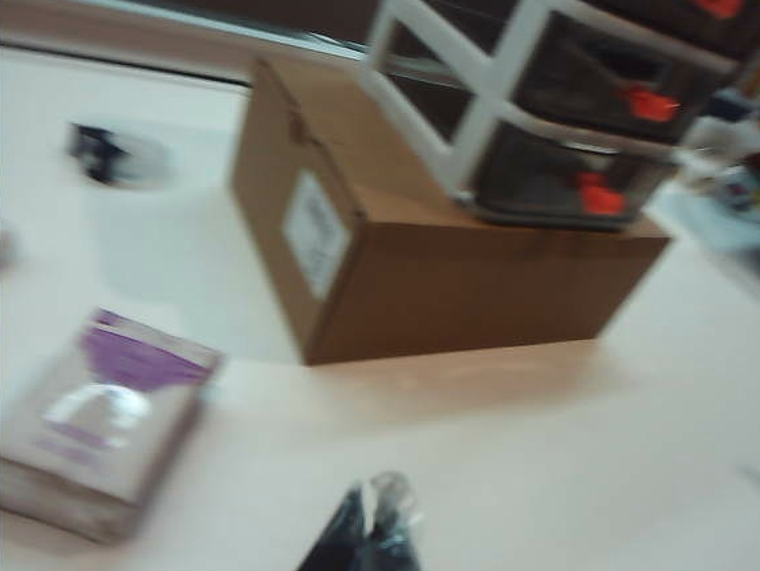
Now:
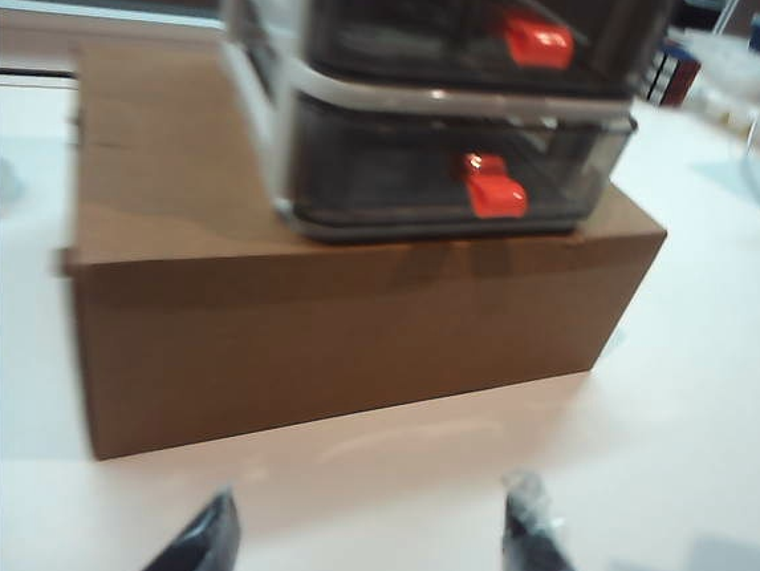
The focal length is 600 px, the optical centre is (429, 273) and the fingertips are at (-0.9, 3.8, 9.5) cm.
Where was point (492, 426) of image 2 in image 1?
[542, 368]
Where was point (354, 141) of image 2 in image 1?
[524, 156]
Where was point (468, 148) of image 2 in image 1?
[581, 166]
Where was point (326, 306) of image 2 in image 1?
[479, 267]
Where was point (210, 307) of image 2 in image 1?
[420, 259]
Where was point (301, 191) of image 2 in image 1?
[482, 187]
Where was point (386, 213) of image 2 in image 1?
[529, 206]
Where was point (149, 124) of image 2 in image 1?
[347, 128]
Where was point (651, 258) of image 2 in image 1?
[656, 255]
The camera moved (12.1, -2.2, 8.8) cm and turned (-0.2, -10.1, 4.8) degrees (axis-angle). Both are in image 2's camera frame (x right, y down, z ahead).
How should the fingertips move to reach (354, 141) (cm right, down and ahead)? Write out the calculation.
Match in image 1: (524, 156)
Lens distortion: small
Corrected for the turn = (524, 156) rotated by (0.2, 10.1, -4.8) degrees = (626, 136)
Shift in x = 626 - 354 = 272 px
Pixels from centre = 626 - 429 = 197 px
Depth = (focal length · move right - pixels from centre · move ahead) / shift = (600 · 12.1 - 197 · 8.8) / 272 = (7260 - 1733.6) / 272 = 5526.4 / 272 = 20.3 cm
Right of the camera = (x - centre x) · depth / focal length = (354 - 429) · 20.3 / 600 = -2.5 cm
Down from the camera = (y - centre y) · depth / focal length = (141 - 273) · 20.3 / 600 = -4.5 cm
From the fingertips = (right, down, depth) - fingertips = (-2.5, -4.5, 20.3) - (-0.9, 3.8, 9.5) = (-1.6, -8.3, 10.8) cm
Between the fingers? no
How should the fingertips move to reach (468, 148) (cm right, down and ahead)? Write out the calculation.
Match in image 1: (581, 166)
Lens distortion: small
Corrected for the turn = (581, 166) rotated by (0.2, 10.1, -4.8) degrees = (690, 139)
Shift in x = 690 - 468 = 222 px
Pixels from centre = 690 - 429 = 261 px
Depth = (focal length · move right - pixels from centre · move ahead) / shift = (600 · 12.1 - 261 · 8.8) / 222 = (7260 - 2296.8) / 222 = 4963.2 / 222 = 22.4 cm
Right of the camera = (x - centre x) · depth / focal length = (468 - 429) · 22.4 / 600 = 1.5 cm
Down from the camera = (y - centre y) · depth / focal length = (148 - 273) · 22.4 / 600 = -4.7 cm
From the fingertips = (right, down, depth) - fingertips = (1.5, -4.7, 22.4) - (-0.9, 3.8, 9.5) = (2.4, -8.5, 12.9) cm
Between the fingers? no
